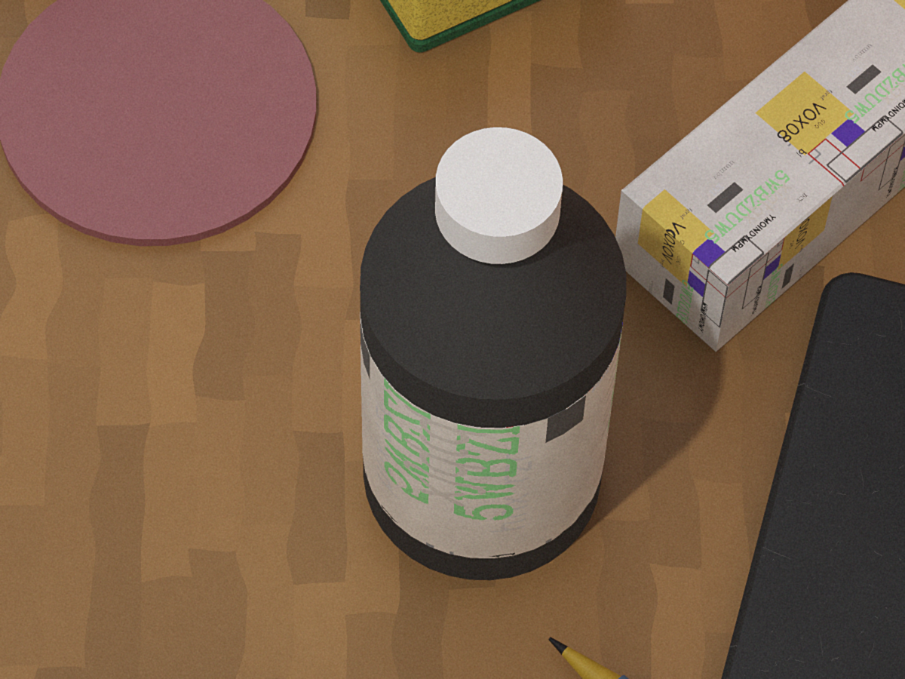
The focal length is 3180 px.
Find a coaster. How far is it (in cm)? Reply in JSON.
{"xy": [156, 115], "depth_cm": 93.8}
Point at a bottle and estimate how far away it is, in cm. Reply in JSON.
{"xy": [489, 360], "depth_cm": 77.2}
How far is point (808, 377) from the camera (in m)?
0.896
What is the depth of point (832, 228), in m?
0.910
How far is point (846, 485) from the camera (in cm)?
88.0
